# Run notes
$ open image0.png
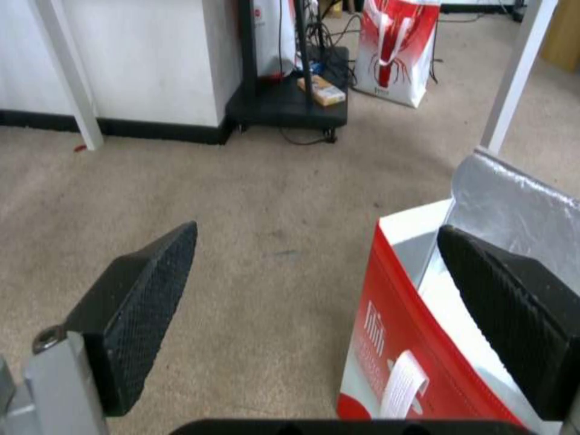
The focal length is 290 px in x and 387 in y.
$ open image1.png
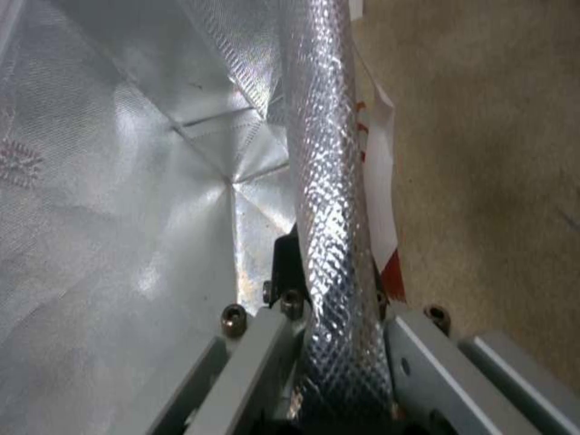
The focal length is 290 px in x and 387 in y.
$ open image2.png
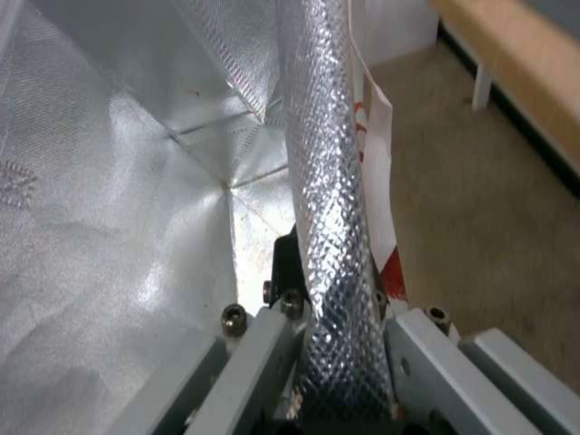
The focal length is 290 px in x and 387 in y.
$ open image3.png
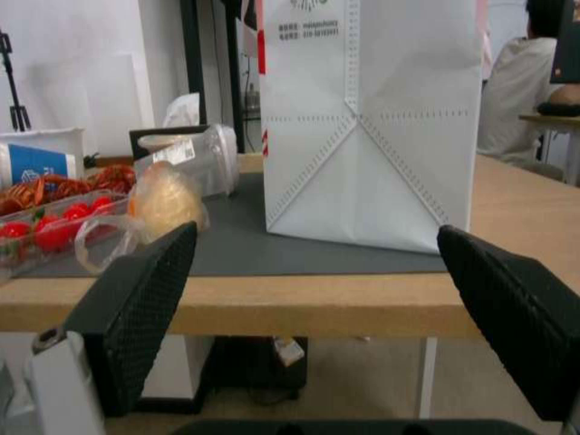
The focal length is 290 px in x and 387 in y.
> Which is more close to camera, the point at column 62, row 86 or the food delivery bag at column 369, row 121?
the food delivery bag at column 369, row 121
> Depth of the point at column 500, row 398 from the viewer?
105.2 cm
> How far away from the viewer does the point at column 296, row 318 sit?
20.0 cm
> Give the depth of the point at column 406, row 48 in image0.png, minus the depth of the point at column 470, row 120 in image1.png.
39.2 cm
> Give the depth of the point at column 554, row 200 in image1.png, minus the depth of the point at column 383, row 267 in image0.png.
32.3 cm
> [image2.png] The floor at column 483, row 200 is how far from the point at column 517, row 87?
89.9 cm
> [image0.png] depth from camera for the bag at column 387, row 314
25.0 cm
